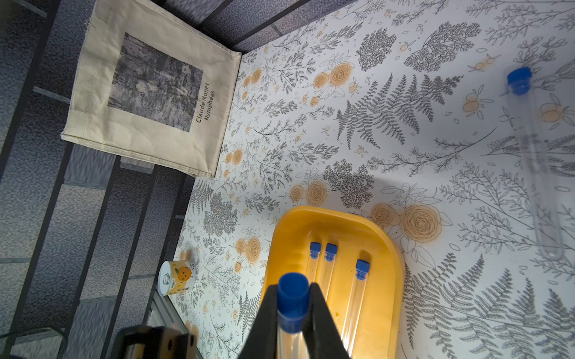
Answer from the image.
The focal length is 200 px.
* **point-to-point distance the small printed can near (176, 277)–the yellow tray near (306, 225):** 38.3 cm.
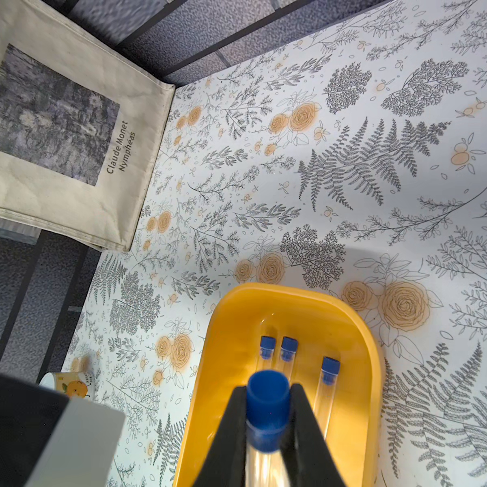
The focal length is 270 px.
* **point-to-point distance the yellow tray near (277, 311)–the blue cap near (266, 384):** 20.8 cm.
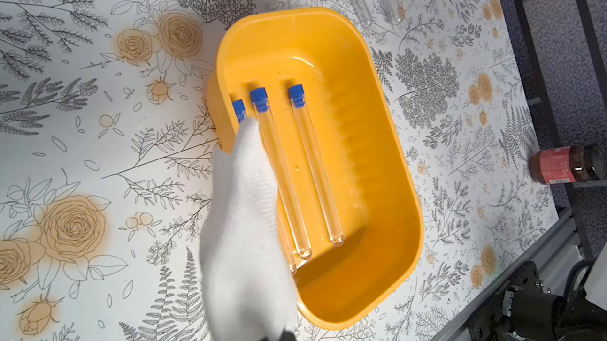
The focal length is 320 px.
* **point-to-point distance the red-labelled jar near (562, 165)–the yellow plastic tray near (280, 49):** 52.8 cm.
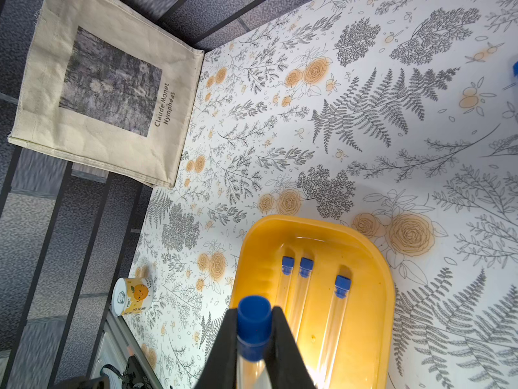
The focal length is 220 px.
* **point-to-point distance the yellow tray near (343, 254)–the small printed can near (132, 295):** 45.5 cm.
